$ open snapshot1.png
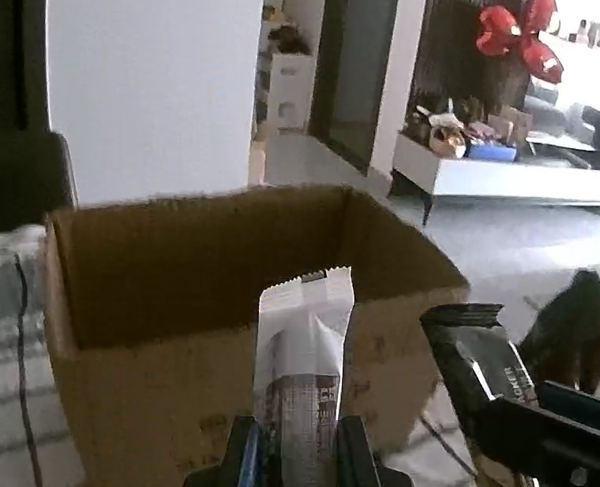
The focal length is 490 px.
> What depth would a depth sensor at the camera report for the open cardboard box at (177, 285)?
13.9 in
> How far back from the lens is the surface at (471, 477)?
12.6 in
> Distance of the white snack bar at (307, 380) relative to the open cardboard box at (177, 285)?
9.9 in
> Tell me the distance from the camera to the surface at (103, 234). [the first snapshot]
12.2 in
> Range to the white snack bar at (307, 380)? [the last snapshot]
4.7 in
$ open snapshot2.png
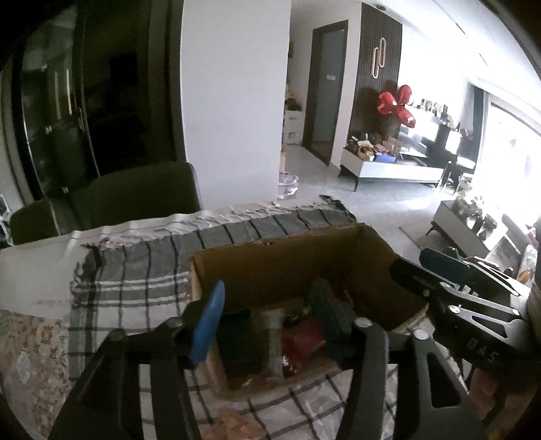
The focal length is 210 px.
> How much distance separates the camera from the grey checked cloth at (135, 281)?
13.3 in
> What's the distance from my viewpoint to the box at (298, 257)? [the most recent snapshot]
10.2 in
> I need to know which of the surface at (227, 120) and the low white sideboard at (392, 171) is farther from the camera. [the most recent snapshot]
the low white sideboard at (392, 171)
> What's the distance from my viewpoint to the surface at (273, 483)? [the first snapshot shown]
4.1 in
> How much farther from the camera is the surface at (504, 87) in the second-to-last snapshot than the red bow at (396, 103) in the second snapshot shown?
26.6 in
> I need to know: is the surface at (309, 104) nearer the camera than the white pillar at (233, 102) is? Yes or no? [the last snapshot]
no
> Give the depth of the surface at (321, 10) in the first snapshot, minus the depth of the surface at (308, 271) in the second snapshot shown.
117.3 in
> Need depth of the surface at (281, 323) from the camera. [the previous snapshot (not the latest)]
5.2 in
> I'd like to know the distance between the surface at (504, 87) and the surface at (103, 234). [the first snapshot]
103.9 in
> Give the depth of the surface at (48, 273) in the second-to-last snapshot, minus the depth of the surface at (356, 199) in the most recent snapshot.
-71.7 in
